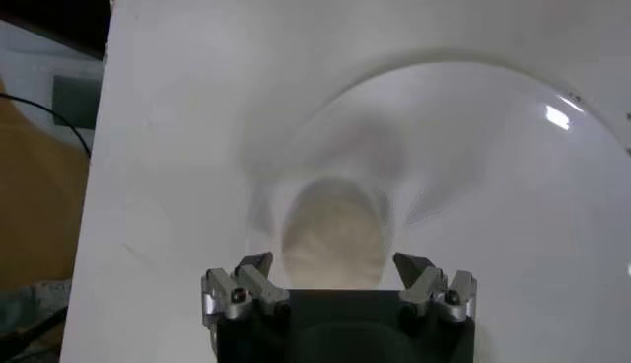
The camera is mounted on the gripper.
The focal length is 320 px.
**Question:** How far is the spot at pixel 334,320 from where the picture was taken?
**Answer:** 0.142 m

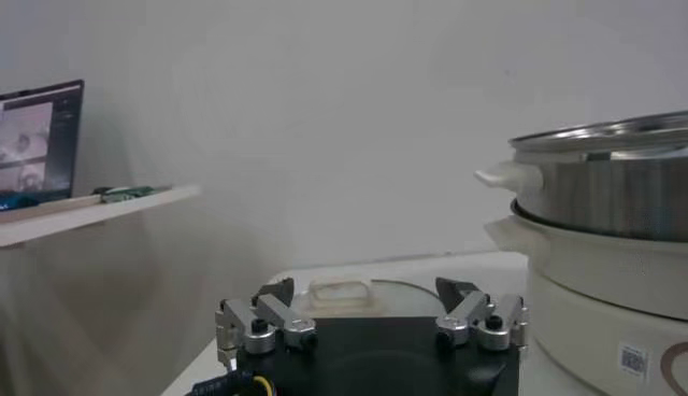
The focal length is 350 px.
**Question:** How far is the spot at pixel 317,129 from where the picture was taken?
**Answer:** 0.687 m

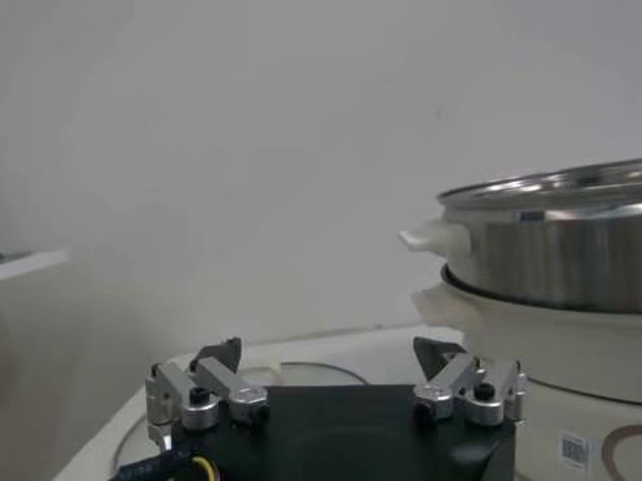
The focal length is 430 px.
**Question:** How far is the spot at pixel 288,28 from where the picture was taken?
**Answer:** 0.643 m

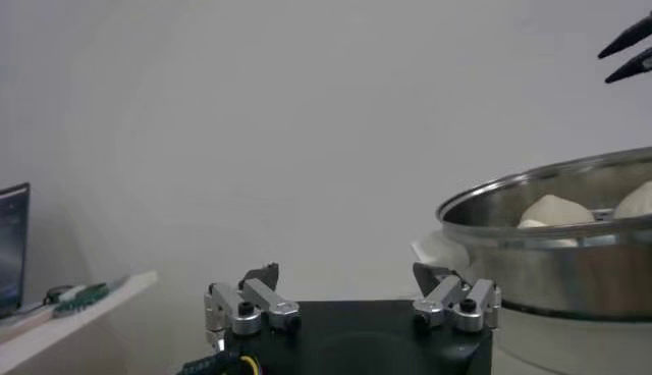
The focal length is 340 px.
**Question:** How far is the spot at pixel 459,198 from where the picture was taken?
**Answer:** 0.450 m

